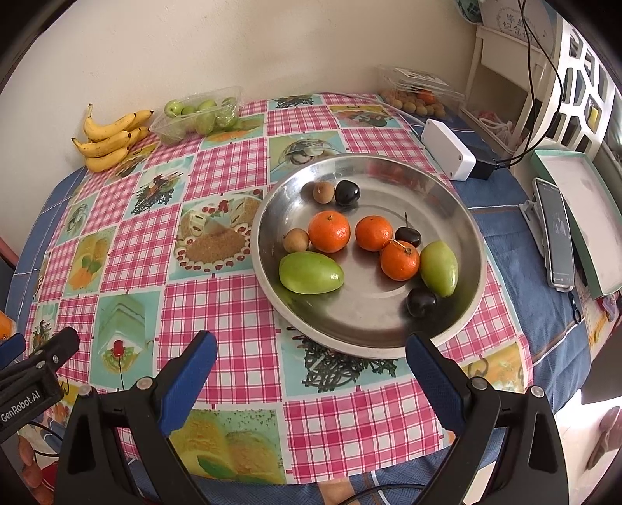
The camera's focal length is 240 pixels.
### Does the white box seen at x=447, y=150 sit beyond the 5 inches mark from the camera?
Yes

### What's the as-the-crow-flies distance from the round steel plate seen at x=459, y=202 to the white box seen at x=447, y=150? Give it in inches.
Roughly 4.7 inches

### From this vantage point, how far off is the round steel plate seen at x=459, y=202? Give it in inches.
Roughly 8.9 inches

### Measure how far the point at x=273, y=228 and the point at x=137, y=239 are from each other. Give it in inches.
Roughly 8.1 inches

